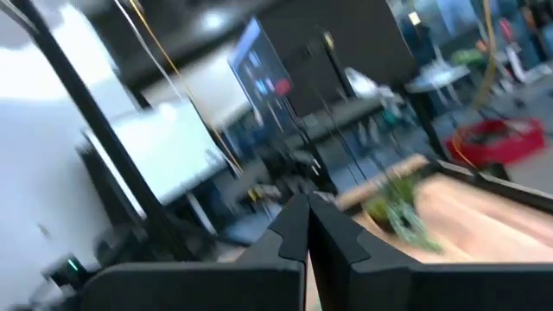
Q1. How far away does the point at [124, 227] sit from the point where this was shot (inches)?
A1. 73.7 in

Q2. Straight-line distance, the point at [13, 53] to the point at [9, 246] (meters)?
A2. 1.757 m

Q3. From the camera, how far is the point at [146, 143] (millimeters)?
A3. 2919 mm

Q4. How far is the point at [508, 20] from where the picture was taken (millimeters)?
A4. 3216 mm

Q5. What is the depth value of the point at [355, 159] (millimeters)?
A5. 3569 mm

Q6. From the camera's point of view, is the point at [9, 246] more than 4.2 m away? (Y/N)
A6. N

